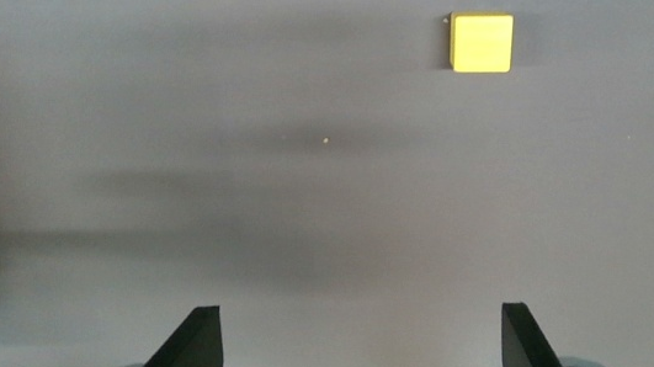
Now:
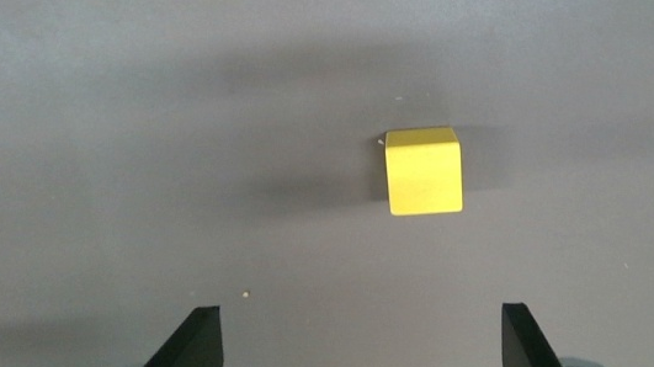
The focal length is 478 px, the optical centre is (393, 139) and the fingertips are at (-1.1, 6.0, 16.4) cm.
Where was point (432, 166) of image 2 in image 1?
[489, 34]
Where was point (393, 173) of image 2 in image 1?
[458, 36]
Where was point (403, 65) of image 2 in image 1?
out of view
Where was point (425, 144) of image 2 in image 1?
[486, 16]
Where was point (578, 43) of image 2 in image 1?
out of view
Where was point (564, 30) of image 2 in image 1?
out of view
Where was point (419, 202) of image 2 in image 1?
[475, 63]
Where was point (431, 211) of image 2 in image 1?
[484, 70]
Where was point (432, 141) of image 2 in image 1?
[491, 14]
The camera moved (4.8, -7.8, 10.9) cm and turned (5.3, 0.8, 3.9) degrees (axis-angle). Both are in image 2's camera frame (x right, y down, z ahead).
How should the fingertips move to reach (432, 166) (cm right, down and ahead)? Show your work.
Match in image 1: (489, 34)
Lens distortion: small
Without the rotation = (489, 34) rotated by (-5.3, -0.8, -3.9) degrees = (475, 74)
Parallax in y = 74 - 166 = -92 px
Pixels from centre = 74 - 139 = -65 px
Depth = (focal length * move down - pixels from centre * move ahead) / parallax = (478 * (-7.8) - (-65) * 10.9) / (-92) = (-3728.4 - (-708.5)) / (-92) = -3019.9 / (-92) = 32.8 cm
Right of the camera = (x - centre x) * depth / focal length = (432 - 393) * 32.8 / 478 = 2.7 cm
Down from the camera = (y - centre y) * depth / focal length = (166 - 139) * 32.8 / 478 = 1.9 cm
From the fingertips = (right, down, depth) - fingertips = (2.7, 1.9, 32.8) - (-1.1, 6.0, 16.4) = (3.8, -4.1, 16.4) cm
Between the fingers? no
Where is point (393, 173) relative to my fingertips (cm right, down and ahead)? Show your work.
Match in image 1: (458, 36)
Lens distortion: small
Without the rotation = (458, 36) rotated by (-5.3, -0.8, -3.9) degrees = (445, 78)
Parallax in y = 78 - 173 = -95 px
Pixels from centre = 78 - 139 = -61 px
Depth = (focal length * move down - pixels from centre * move ahead) / parallax = (478 * (-7.8) - (-61) * 10.9) / (-95) = (-3728.4 - (-664.9)) / (-95) = -3063.5 / (-95) = 32.2 cm
Right of the camera = (x - centre x) * depth / focal length = (393 - 393) * 32.2 / 478 = 0.0 cm
Down from the camera = (y - centre y) * depth / focal length = (173 - 139) * 32.2 / 478 = 2.3 cm
From the fingertips = (right, down, depth) - fingertips = (0.0, 2.3, 32.2) - (-1.1, 6.0, 16.4) = (1.1, -3.7, 15.8) cm
Between the fingers? no
